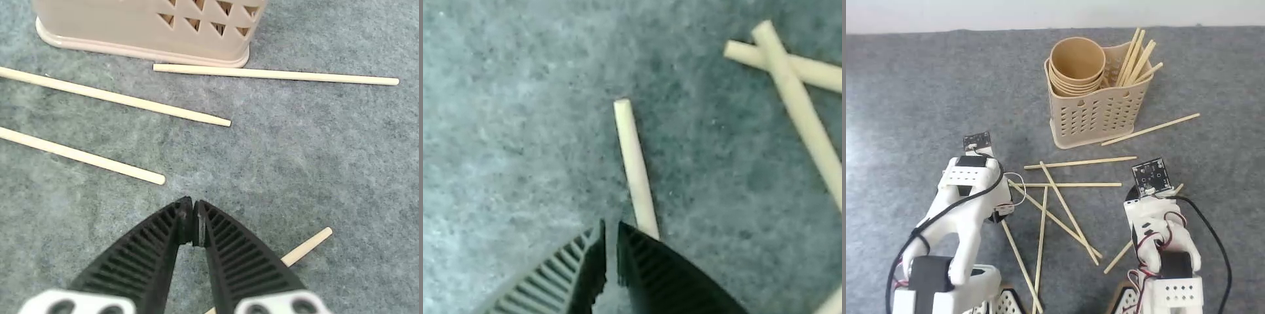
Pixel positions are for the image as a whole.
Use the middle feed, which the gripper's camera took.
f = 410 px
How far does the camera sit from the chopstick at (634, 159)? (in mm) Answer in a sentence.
The chopstick at (634, 159) has a depth from the camera of 120 millimeters.
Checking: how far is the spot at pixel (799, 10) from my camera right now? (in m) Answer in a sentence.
From where the picture was taken, the spot at pixel (799, 10) is about 0.094 meters away.
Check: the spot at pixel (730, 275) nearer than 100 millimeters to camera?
no
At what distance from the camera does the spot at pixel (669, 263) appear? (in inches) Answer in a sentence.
The spot at pixel (669, 263) appears at a camera distance of 4.3 inches.
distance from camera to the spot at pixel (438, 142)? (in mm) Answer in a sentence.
The distance between the lens and the spot at pixel (438, 142) is 126 millimeters.
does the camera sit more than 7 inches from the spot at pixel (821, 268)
no
